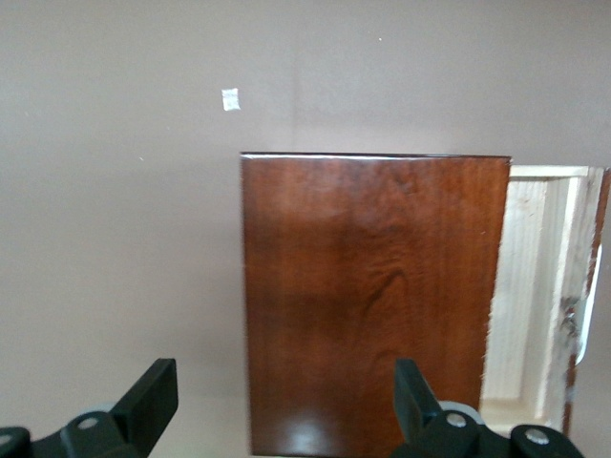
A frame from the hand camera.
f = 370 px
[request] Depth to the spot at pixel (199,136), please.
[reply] 55.7 cm
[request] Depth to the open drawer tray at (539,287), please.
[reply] 44.8 cm
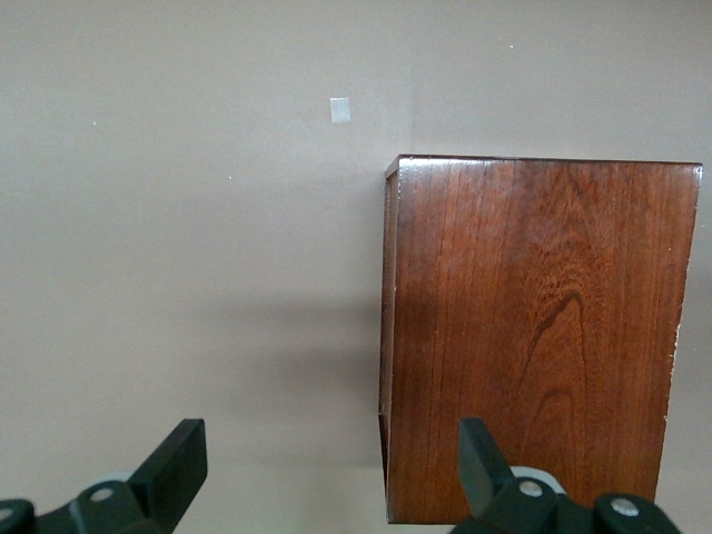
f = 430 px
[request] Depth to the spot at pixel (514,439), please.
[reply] 39.8 cm
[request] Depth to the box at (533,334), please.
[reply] 38.2 cm
